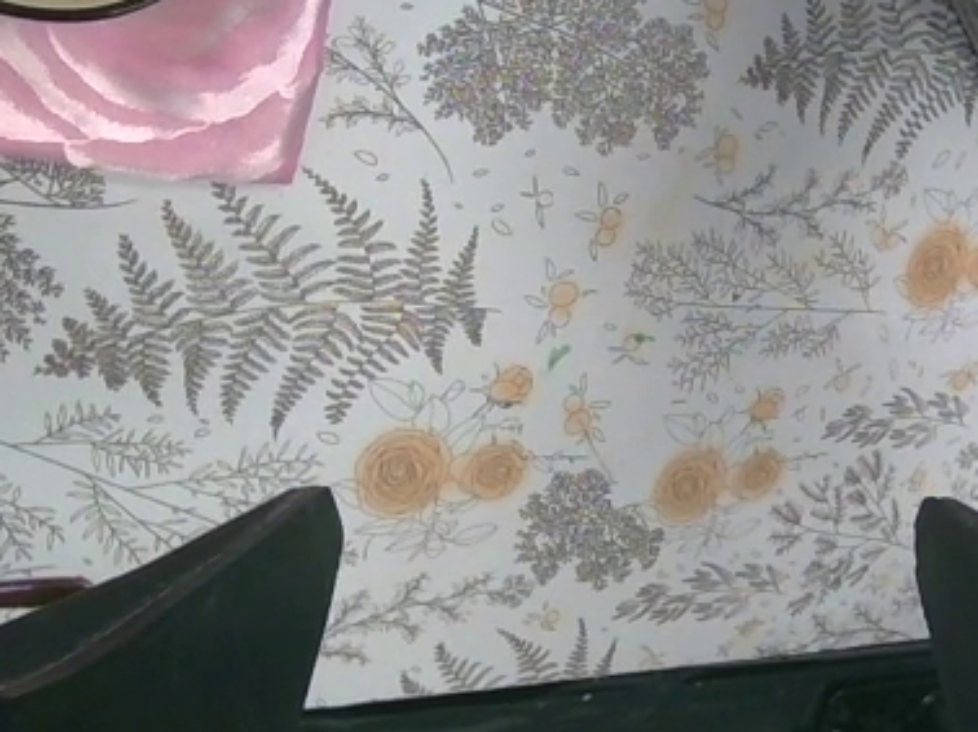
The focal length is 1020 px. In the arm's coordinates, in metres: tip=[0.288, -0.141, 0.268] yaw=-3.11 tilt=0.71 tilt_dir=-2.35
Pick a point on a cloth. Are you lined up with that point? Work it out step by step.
Cloth: at (195, 84)
Where the gripper would land, going straight down: (243, 193)
Error right in the image ~ -0.013 m
Error up in the image ~ 0.038 m
Image right, in the arm's axes = (cos(yaw), sin(yaw)) = (cos(-3.11), sin(-3.11)) = (-1.000, -0.032)
Image up, in the arm's axes = (-sin(yaw), cos(yaw)) = (0.032, -1.000)
Move = error right * image right + error up * image up = -0.013 * (-1.000, -0.032) + 0.038 * (0.032, -1.000) = (0.014, -0.038) m
Goal = tip + move = (0.288, -0.141) + (0.014, -0.038) = (0.302, -0.179) m
Length of the move = sqrt(0.014**2 + (-0.038)**2) = 0.040 m
Lined up (within 0.02 m)? 0.040 >= 0.02, so no
